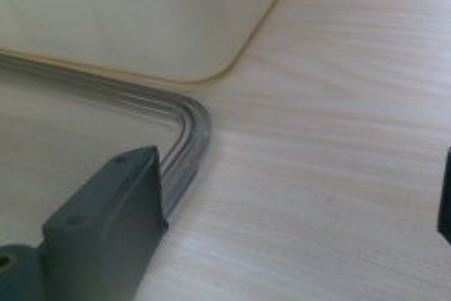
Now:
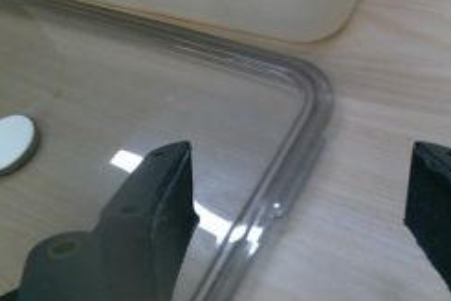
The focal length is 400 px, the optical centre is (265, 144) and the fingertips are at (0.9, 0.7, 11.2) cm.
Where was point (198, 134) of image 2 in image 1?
[72, 171]
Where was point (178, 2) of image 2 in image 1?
[66, 45]
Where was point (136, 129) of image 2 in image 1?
[7, 169]
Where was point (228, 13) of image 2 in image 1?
[113, 54]
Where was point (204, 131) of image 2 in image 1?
[78, 167]
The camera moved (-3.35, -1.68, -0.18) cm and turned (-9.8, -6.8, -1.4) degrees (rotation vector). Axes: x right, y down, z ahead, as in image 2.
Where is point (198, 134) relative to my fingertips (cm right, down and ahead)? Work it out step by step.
Match in image 1: (72, 171)
Lens distortion: small
Without the rotation = (72, 171) rotated by (9.8, 6.8, 1.4) degrees = (127, 99)
Disparity in x = 127 - 198 = -71 px
Pixels from centre = 127 - 265 = -138 px
Depth = (focal length · move right - pixels from centre · move ahead) / disparity = (400 · (-3.35) - (-138) · (-0.18)) / (-71) = (-1340 - 24.84) / (-71) = -1364.84 / (-71) = 19.2 cm
Right of the camera = (x - centre x) · depth / focal length = (198 - 265) · 19.2 / 400 = -3.2 cm
Down from the camera = (y - centre y) · depth / focal length = (134 - 144) · 19.2 / 400 = -0.5 cm
From the fingertips = (right, down, depth) - fingertips = (-3.2, -0.5, 19.2) - (0.9, 0.7, 11.2) = (-4.1, -1.2, 8.0) cm
Between the fingers? no
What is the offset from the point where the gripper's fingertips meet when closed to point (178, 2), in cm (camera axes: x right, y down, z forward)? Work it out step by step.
Match in image 1: (66, 45)
Lens distortion: small
Without the rotation = (66, 45) rotated by (9.8, 6.8, 1.4) degrees = (116, -29)
Disparity in x = 116 - 178 = -62 px
Pixels from centre = 116 - 265 = -149 px
Depth = (focal length · move right - pixels from centre · move ahead) / disparity = (400 · (-3.35) - (-149) · (-0.18)) / (-62) = (-1340 - 26.82) / (-62) = -1366.82 / (-62) = 22.0 cm
Right of the camera = (x - centre x) · depth / focal length = (178 - 265) · 22.0 / 400 = -4.8 cm
Down from the camera = (y - centre y) · depth / focal length = (2 - 144) · 22.0 / 400 = -7.8 cm
From the fingertips = (right, down, depth) - fingertips = (-4.8, -7.8, 22.0) - (0.9, 0.7, 11.2) = (-5.7, -8.5, 10.8) cm
Between the fingers? no
